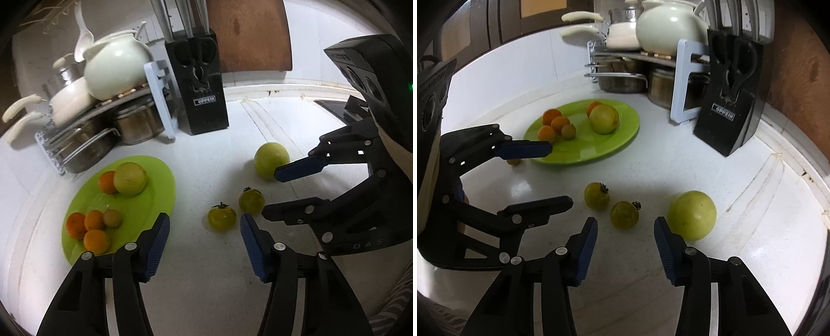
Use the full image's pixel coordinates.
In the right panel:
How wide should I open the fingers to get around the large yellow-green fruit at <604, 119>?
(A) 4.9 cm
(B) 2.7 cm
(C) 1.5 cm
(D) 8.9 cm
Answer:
A
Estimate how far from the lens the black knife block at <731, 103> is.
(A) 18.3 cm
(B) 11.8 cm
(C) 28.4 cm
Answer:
A
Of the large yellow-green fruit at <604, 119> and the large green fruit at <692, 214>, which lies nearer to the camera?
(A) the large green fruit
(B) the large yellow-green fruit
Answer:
A
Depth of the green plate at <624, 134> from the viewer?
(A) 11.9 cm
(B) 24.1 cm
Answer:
B
